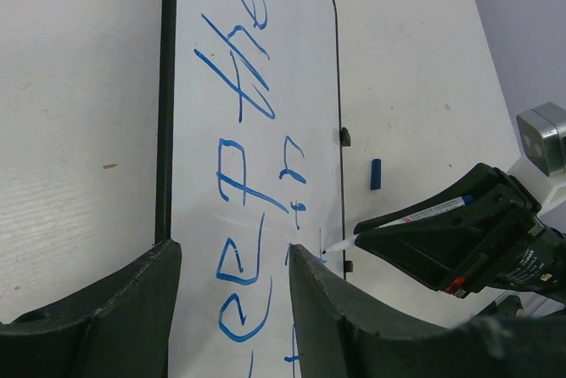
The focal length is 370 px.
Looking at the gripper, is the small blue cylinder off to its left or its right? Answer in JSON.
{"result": "right"}
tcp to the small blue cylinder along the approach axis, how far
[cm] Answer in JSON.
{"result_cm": 25.3}
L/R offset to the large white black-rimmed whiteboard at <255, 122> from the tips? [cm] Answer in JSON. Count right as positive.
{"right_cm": 1.1}
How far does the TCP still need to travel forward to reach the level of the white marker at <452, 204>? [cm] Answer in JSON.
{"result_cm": 11.3}
